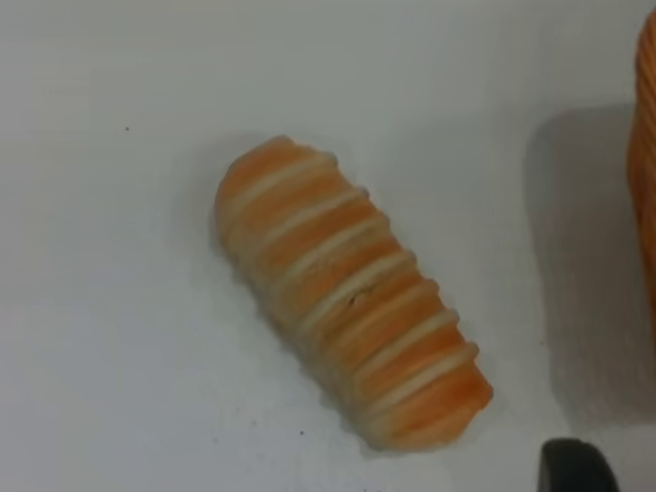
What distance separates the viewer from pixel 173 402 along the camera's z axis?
324 mm

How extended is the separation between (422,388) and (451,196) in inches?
3.81

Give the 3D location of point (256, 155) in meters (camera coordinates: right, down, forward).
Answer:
(-0.024, -0.030, 0.317)

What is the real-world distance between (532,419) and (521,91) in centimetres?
14.1

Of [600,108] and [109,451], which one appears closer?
[109,451]

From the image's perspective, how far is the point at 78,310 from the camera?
13.02 inches

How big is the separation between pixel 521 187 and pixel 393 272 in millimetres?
94

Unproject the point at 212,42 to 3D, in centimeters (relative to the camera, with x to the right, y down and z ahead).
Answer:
(-4.5, -7.9, 37.5)

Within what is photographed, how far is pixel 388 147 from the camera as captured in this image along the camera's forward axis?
1.228 feet

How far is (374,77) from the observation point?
1.263 feet

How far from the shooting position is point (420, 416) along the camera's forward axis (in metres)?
0.304

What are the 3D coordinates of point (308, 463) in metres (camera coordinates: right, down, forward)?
(-0.007, 0.075, 0.322)

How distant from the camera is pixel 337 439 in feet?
1.070

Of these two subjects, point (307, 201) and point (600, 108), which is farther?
point (600, 108)

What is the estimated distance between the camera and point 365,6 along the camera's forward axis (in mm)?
395

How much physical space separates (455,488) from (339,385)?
5.8 cm

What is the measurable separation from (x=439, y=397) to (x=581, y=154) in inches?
5.46

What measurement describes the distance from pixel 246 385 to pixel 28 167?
0.360ft

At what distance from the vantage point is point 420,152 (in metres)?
0.376

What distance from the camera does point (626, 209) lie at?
1.240ft
